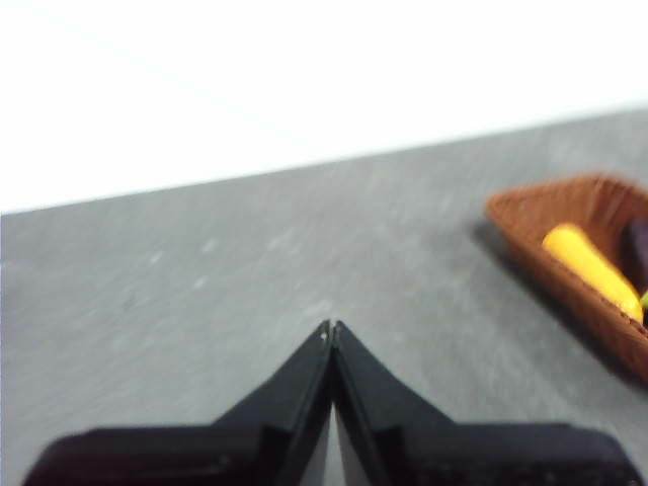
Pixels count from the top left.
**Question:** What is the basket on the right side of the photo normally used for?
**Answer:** Holding or carrying items

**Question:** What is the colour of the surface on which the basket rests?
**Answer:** Grey

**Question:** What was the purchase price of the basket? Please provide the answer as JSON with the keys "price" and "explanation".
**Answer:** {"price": null, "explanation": "The purchase price of the basket cannot be determined from the photo."}

**Question:** how far is the spot at x=381, y=399 from the spot at x=506, y=98 in real life
**Answer:** approx. 86.9 centimetres

**Question:** How far is the spot at x=49, y=307 from where the picture was taken?
**Answer:** approx. 50.1 centimetres

